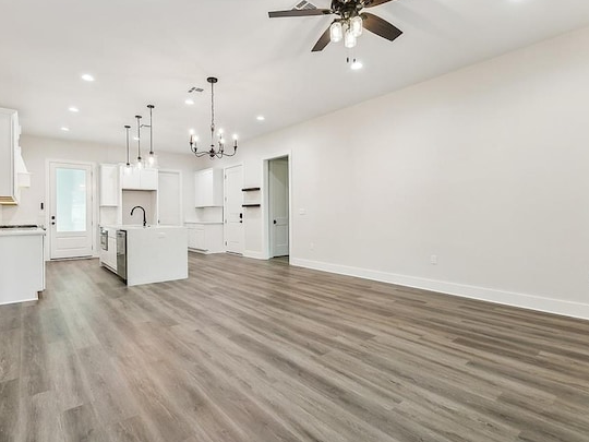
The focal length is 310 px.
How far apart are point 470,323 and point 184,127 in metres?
6.01

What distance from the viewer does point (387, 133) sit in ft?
16.2

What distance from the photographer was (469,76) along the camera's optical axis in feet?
13.4

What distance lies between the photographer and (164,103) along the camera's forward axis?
16.2ft

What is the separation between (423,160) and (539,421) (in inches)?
137

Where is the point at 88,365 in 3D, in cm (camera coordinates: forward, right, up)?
(215, -151, -106)

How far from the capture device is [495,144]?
3902mm

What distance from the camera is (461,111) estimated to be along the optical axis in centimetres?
417

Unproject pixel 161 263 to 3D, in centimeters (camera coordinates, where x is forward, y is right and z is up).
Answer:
(486, -217, -70)

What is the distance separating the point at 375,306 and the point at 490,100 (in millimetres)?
2875

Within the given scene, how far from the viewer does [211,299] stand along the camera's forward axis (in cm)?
389

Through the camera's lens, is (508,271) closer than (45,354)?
No

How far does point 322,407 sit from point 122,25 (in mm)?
3662

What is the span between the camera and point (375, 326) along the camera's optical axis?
9.90 feet

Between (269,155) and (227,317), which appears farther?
(269,155)

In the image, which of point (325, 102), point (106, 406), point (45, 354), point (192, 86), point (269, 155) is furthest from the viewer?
point (269, 155)

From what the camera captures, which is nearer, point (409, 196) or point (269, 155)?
point (409, 196)

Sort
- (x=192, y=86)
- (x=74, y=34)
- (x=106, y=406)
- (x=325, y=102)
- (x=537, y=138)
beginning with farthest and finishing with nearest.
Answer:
(x=325, y=102) > (x=192, y=86) > (x=537, y=138) > (x=74, y=34) > (x=106, y=406)

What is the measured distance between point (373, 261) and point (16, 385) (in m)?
4.50

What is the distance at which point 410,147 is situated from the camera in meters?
4.68

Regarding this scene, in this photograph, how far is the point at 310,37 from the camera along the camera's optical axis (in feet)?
10.6

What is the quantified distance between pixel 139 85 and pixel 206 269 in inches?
135

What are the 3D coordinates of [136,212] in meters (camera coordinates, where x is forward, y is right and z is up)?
(8.55, -4.57, 0.25)
